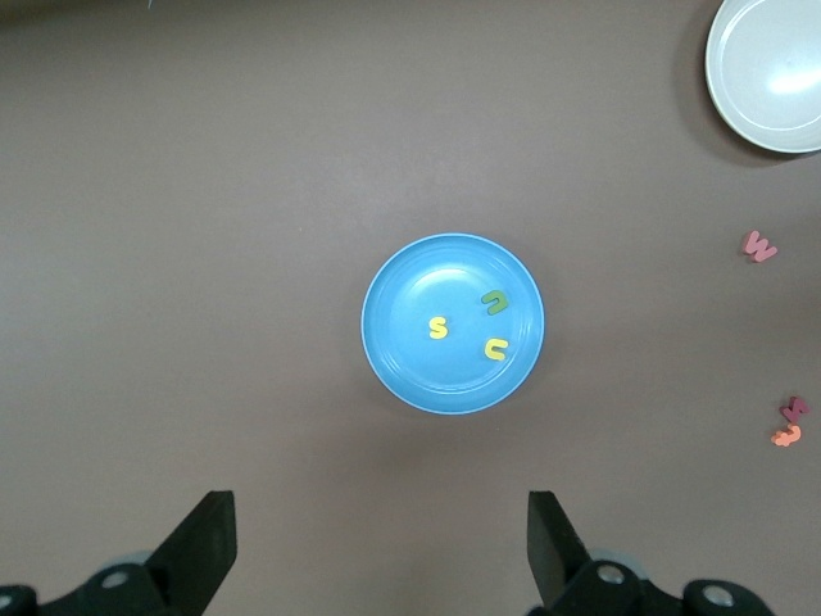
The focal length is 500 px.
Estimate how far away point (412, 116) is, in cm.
53.7
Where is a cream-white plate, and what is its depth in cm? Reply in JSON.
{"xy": [762, 41], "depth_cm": 51.9}
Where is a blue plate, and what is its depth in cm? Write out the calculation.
Location: (452, 311)
Opposite edges: (362, 324), (544, 324)
Span in the image = 544 - 362 = 182 px
Physical span ≈ 19.6 cm
Depth = focal length · physical span / span in the image = 500 · 19.6 / 182 = 53.8 cm
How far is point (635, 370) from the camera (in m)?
0.564
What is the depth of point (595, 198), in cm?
54.4
